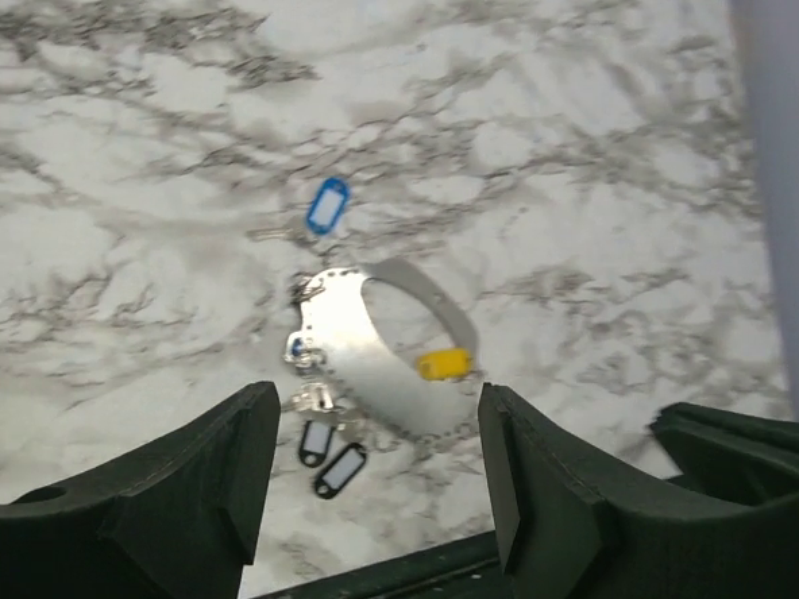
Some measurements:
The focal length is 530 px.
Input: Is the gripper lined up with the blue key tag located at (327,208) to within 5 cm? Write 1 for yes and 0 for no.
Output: 0
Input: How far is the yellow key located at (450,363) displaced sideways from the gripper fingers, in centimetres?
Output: 4.5 cm right or so.
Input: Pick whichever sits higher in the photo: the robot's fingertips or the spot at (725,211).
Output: In the photo, the spot at (725,211) appears higher than the robot's fingertips.
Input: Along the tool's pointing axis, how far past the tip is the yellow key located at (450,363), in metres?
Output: That'd be 0.172 m.
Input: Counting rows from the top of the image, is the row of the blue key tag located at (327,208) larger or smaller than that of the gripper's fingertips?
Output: The row number is smaller for the blue key tag located at (327,208).
